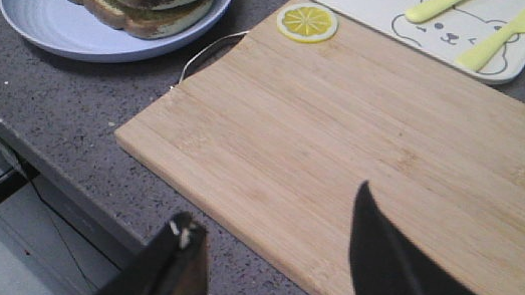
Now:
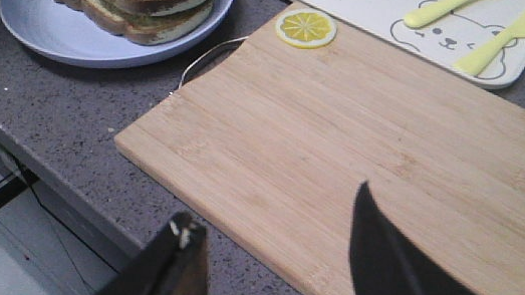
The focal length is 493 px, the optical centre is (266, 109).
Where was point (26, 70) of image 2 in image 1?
[26, 64]
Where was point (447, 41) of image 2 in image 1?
[448, 36]
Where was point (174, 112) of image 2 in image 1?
[174, 107]
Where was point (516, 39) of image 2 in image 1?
[518, 34]
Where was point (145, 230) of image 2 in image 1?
[145, 224]
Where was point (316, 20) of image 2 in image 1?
[317, 14]
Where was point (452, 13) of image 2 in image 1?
[453, 8]
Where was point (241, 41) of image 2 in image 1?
[242, 35]
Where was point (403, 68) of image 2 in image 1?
[404, 63]
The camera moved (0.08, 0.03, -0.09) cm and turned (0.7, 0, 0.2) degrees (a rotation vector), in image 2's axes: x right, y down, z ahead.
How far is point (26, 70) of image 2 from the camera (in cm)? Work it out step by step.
Same point in image 1: (26, 64)
Lens distortion: small
With the camera's turn undone = (26, 64) rotated by (-0.7, 0, -0.2) degrees = (26, 71)
Disparity in y = 71 - 70 = 1 px, too small to triangulate
Depth ≈ 44.7 cm
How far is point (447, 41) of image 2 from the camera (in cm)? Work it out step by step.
Same point in image 1: (448, 36)
Lens distortion: small
With the camera's turn undone = (448, 36) rotated by (-0.7, 0, -0.2) degrees = (447, 42)
Disparity in y = 42 - 41 = 1 px, too small to triangulate
Depth ≈ 48.9 cm
